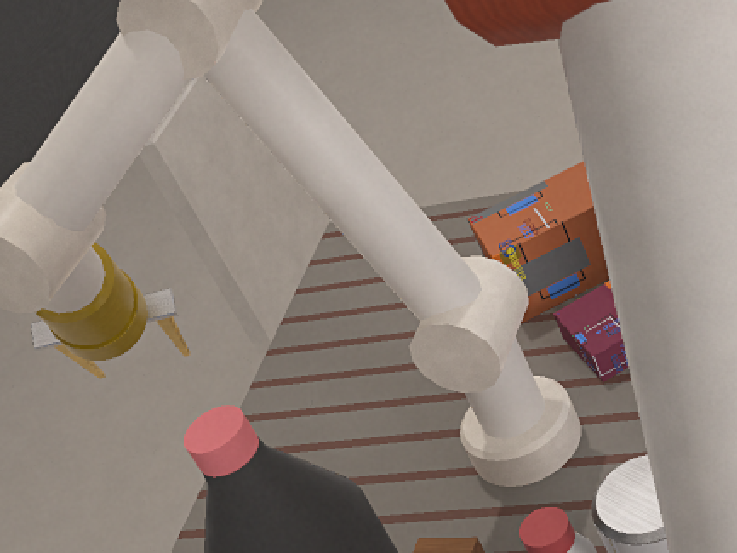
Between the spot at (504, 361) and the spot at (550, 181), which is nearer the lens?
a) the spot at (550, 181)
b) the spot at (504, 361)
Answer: b
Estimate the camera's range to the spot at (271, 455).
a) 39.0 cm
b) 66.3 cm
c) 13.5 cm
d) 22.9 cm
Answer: b
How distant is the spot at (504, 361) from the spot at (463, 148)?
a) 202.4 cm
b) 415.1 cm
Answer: a
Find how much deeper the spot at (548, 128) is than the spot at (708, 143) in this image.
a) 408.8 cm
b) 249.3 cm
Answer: b
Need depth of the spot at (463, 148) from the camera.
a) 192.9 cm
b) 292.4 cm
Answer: b
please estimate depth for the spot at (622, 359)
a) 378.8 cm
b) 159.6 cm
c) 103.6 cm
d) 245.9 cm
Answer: c
